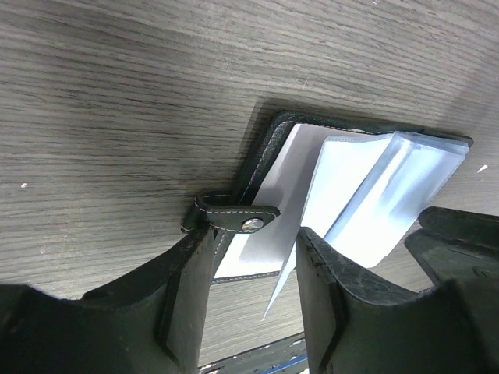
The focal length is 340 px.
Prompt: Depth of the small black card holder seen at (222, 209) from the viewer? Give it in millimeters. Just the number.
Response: 138

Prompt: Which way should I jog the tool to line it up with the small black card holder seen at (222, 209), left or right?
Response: left

